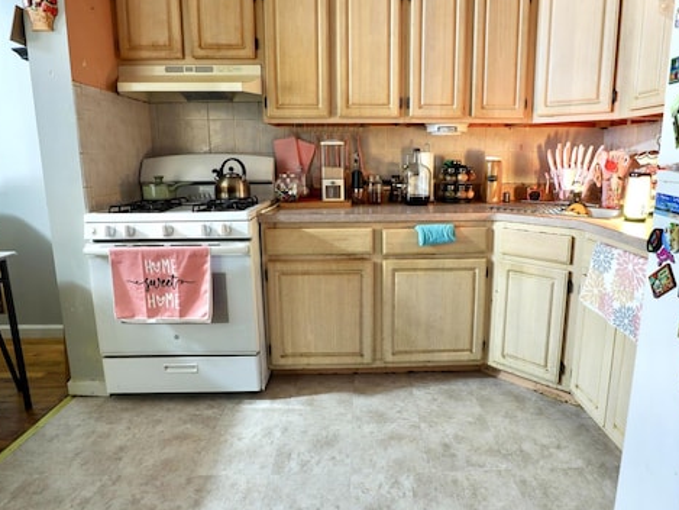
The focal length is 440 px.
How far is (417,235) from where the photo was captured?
221 cm

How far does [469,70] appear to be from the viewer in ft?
7.66

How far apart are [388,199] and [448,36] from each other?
38.5 inches

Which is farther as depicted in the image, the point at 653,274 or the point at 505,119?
the point at 505,119

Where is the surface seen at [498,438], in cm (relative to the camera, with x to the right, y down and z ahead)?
(69, 79, 187)

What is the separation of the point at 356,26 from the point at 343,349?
1.73 meters

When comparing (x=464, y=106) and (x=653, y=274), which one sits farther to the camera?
(x=464, y=106)

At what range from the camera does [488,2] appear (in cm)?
223

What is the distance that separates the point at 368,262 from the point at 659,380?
1396mm

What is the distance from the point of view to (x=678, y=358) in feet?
3.25

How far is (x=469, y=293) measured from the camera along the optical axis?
7.48 feet

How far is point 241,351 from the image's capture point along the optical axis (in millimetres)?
2233

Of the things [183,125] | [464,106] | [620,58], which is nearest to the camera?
[620,58]

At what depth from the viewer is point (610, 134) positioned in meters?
2.55

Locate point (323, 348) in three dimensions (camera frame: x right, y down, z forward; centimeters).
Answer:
(-8, 50, 238)

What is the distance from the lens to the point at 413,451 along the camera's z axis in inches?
71.4

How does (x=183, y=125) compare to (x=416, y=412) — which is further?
(x=183, y=125)

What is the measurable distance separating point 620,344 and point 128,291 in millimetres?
2130

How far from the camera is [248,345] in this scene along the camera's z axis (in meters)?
2.23

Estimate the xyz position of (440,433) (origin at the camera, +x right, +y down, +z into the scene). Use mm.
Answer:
(449, 780, 1917)

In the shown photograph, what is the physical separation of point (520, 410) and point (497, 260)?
736 millimetres

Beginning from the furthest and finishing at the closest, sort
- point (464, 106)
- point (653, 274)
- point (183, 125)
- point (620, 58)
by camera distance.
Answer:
point (183, 125) > point (464, 106) > point (620, 58) > point (653, 274)

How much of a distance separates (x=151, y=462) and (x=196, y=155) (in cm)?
167
